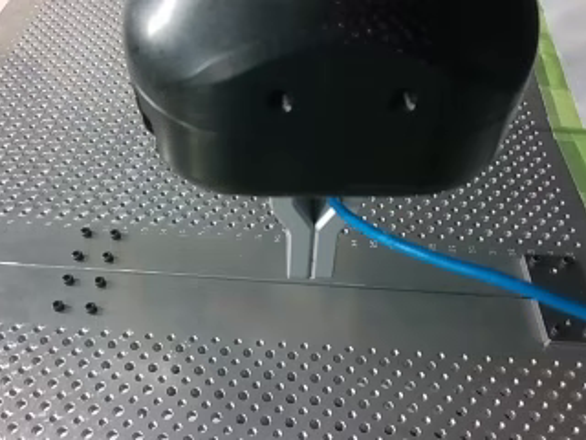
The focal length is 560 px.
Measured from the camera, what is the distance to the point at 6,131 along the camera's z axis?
67.0 cm

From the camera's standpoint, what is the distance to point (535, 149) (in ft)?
2.268

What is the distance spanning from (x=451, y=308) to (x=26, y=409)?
38.2 cm

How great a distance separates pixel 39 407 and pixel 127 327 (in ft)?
0.315

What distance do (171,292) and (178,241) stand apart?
6.4cm

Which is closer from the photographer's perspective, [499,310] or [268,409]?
[268,409]

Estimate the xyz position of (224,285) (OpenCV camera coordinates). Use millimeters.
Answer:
(-66, 63, 533)

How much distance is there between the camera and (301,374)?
0.474m

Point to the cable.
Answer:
(444, 266)

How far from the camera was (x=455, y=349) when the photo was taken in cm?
50.0

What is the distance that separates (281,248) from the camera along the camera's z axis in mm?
568

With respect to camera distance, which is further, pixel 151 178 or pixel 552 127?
pixel 552 127

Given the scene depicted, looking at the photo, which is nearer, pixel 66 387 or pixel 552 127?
pixel 66 387

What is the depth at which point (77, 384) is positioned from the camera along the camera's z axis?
0.461m

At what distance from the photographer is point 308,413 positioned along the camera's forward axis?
1.481 ft

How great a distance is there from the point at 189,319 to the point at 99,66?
1.429 feet

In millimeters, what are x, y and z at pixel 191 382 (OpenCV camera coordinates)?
(-86, 137, 464)

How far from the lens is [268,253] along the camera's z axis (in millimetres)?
562
